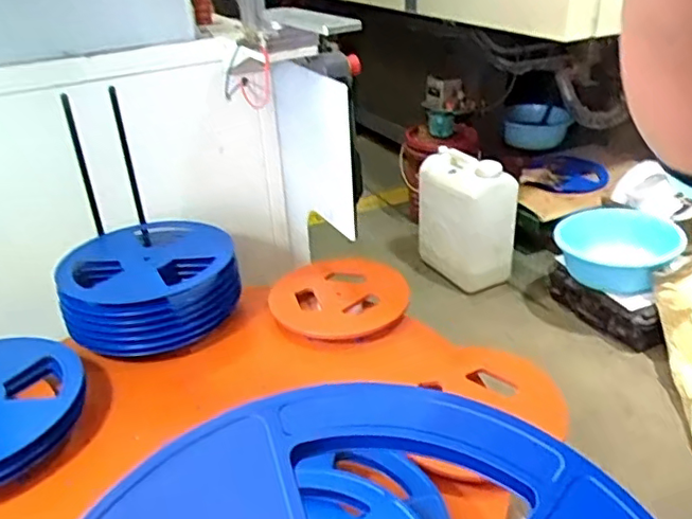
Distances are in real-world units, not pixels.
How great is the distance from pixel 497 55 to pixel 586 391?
45.60 inches

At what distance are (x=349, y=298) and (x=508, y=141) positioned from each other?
146.9 centimetres

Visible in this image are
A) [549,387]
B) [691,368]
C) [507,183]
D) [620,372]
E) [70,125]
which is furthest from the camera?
[507,183]

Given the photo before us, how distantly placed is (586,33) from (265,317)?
4.170 feet

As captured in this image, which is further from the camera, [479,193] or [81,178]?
[479,193]

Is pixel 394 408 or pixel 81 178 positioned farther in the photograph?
pixel 81 178

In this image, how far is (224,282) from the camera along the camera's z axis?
1.15 meters

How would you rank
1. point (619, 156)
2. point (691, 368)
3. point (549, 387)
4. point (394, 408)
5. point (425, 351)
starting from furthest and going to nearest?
point (619, 156), point (691, 368), point (425, 351), point (549, 387), point (394, 408)

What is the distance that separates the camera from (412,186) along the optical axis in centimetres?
246.7

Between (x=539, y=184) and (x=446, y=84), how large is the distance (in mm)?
513

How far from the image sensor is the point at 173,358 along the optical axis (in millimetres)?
1119

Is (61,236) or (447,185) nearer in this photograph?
(61,236)

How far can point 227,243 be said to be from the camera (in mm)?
1216

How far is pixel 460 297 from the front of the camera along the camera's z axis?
6.628ft

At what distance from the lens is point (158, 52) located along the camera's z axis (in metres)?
1.21

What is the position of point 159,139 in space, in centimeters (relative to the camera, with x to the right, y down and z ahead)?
(-38.3, -24.7, 129.5)

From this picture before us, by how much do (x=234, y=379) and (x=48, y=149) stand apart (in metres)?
0.58

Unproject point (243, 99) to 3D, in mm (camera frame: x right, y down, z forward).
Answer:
(-212, -330, 1299)

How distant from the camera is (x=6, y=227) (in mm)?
1212

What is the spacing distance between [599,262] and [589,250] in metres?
0.05

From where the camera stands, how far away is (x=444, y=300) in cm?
198.1

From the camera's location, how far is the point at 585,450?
154.5cm

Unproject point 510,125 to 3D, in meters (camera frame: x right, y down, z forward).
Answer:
(0.643, -0.525, 2.471)
